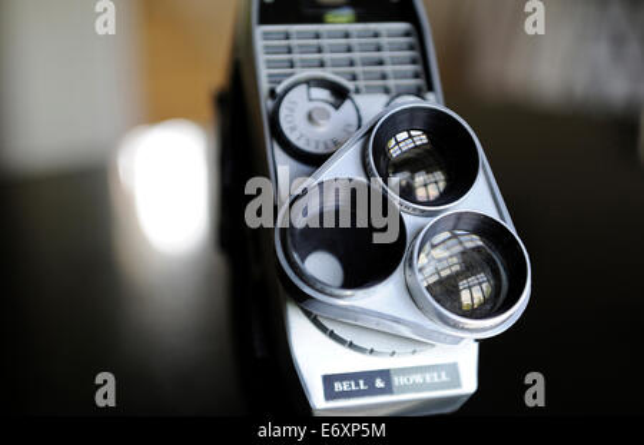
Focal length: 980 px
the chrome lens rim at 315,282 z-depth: 21 cm
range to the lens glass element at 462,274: 21 cm
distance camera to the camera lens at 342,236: 23 cm
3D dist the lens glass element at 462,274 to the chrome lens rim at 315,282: 3 cm
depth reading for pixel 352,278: 22 cm
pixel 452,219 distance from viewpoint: 21 cm
